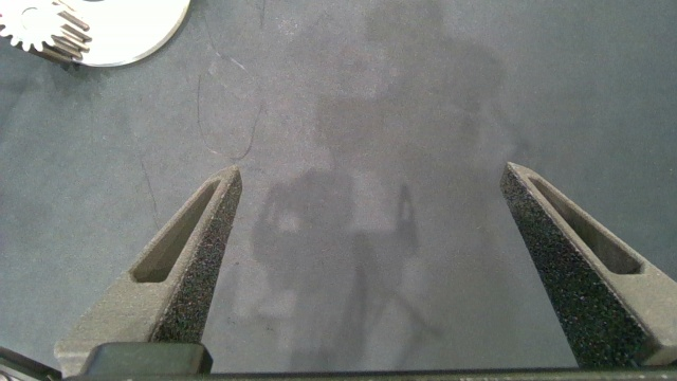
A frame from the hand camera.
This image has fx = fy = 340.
Tell me how far into the scene the spot at column 460, row 235 sits, measured from the camera.
283 mm
Compute the depth of the spot at column 458, row 90 in camera coordinates.
277 mm
In this photo, does the spot at column 391, row 236 lie less than 150 mm from the point the shot was taken from?
No
